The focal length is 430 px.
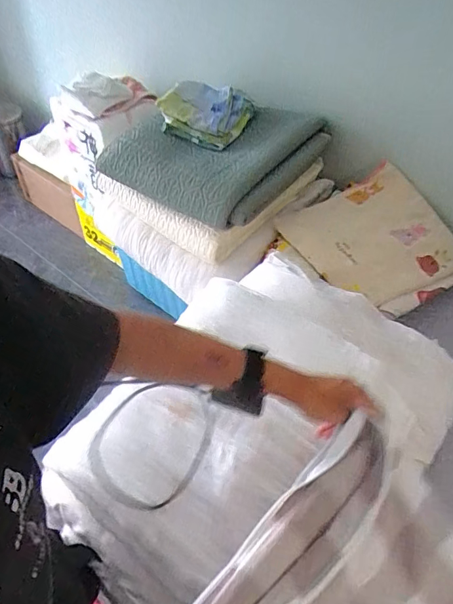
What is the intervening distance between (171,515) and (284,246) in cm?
78.3

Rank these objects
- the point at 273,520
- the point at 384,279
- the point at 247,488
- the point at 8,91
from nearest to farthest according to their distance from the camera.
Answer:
1. the point at 273,520
2. the point at 247,488
3. the point at 384,279
4. the point at 8,91

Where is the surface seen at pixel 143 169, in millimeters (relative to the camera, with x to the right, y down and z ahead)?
(-226, -363, 1174)

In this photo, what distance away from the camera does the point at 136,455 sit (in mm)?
650

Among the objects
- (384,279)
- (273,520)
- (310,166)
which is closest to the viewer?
(273,520)

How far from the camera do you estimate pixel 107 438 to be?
25.95 inches

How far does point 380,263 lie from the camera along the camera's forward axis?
43.10 inches

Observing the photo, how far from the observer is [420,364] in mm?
791

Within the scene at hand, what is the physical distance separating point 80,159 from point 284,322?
1.225 meters

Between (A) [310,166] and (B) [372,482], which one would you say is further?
(A) [310,166]

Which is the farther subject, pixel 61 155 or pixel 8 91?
pixel 8 91

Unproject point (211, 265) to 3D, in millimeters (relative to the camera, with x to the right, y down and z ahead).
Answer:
(-42, -102, 1195)

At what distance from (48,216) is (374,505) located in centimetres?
221.6

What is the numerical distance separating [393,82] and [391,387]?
0.567 meters

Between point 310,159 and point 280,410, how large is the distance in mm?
834

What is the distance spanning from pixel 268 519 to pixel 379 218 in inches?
35.38

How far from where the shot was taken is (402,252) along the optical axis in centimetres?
112.8

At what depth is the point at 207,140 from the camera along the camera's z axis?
3.935 feet

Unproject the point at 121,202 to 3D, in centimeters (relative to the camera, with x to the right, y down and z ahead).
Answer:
(-32.2, -30.6, 131.7)

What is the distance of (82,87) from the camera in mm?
1438

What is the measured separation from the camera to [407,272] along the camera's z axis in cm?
110.5

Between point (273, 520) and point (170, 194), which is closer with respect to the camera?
point (273, 520)

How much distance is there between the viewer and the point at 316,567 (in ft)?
1.407
